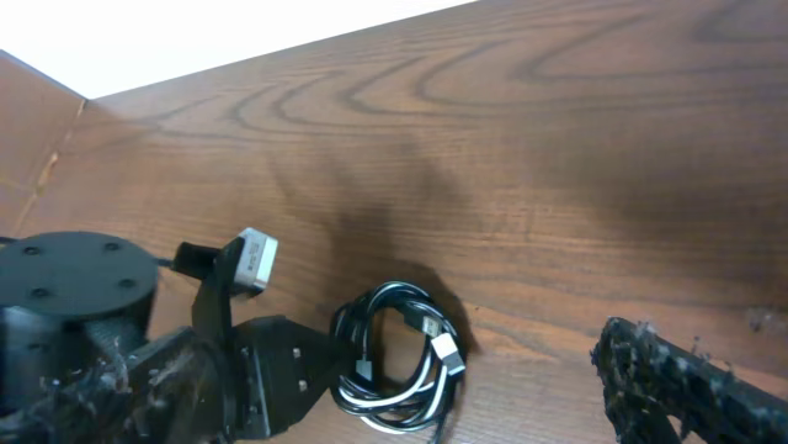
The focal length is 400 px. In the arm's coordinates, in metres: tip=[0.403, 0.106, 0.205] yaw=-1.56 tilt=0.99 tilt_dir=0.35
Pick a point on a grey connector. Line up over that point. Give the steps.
Grey connector: at (255, 264)
Spot straight below the gripper: (537, 406)
Gap right in the picture ≈ -0.151 m
Gap up in the picture ≈ 0.084 m
Picture right, in the arm's axes = (cos(yaw), sin(yaw)) = (cos(-1.56), sin(-1.56)) = (0.011, -1.000)
Picture up, in the arm's axes = (-sin(yaw), cos(yaw)) = (1.000, 0.011)
Move = gap right × picture right + gap up × picture up = -0.151 × (0.011, -1.000) + 0.084 × (1.000, 0.011) = (0.082, 0.152) m
Target = tip + move = (0.403, 0.106) + (0.082, 0.152) = (0.485, 0.258) m
Length of the move = √(0.082² + 0.152²) = 0.173 m
Lined up already (within 0.02 m)? 0.173 ≥ 0.02, so no
